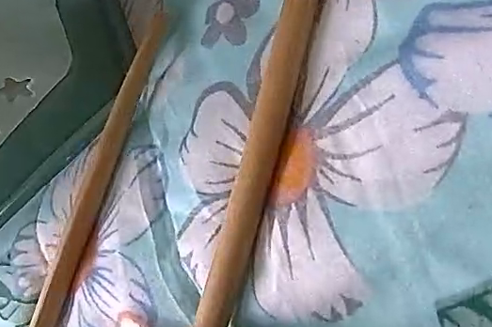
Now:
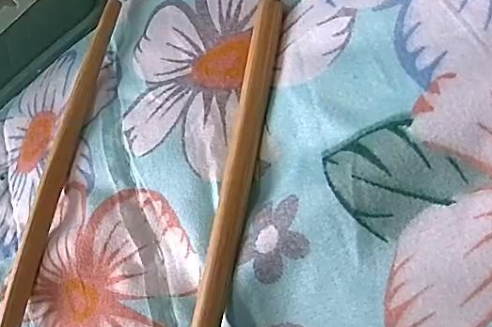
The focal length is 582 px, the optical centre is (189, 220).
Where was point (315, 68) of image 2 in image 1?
[416, 190]
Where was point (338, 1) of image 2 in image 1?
[438, 98]
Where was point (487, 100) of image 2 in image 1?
out of view
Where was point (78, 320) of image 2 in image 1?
out of view
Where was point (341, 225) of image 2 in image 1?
out of view
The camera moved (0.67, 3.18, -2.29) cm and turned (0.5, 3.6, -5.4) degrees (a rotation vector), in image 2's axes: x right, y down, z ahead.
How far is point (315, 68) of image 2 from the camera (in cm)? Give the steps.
Same point in image 1: (416, 190)
Lens distortion: too large to triangulate
Depth by eye ≈ 11.6 cm
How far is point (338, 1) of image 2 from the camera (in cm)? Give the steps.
Same point in image 1: (438, 98)
Lens distortion: too large to triangulate
Depth by eye ≈ 11.5 cm
